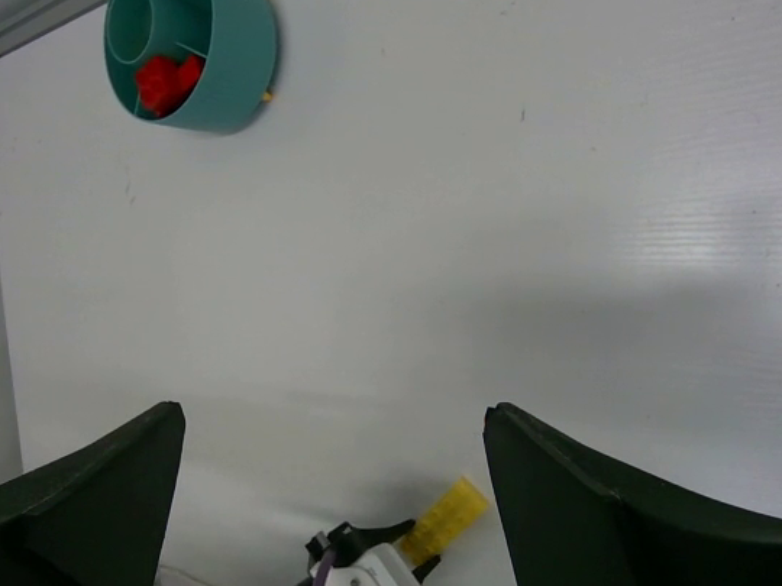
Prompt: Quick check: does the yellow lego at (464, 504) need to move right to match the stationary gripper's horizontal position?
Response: no

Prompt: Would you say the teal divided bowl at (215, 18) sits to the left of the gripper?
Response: yes

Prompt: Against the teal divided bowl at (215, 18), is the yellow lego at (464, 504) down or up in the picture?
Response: down

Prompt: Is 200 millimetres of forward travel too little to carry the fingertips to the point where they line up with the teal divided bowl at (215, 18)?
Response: yes

